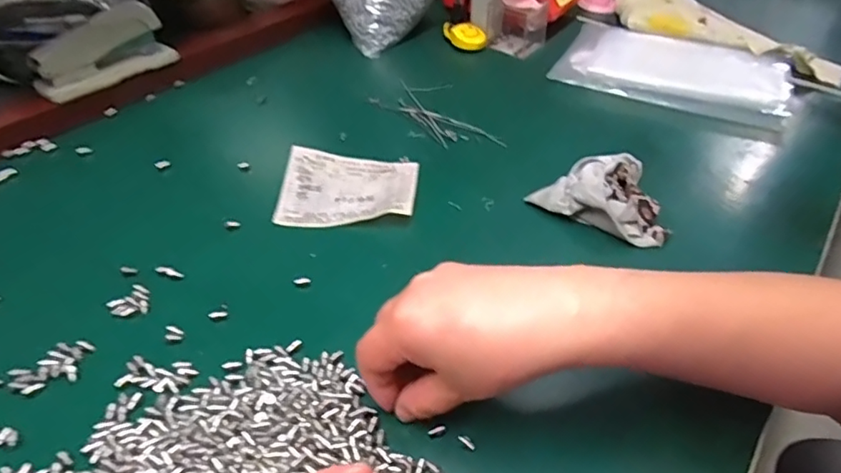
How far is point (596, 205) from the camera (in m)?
0.463
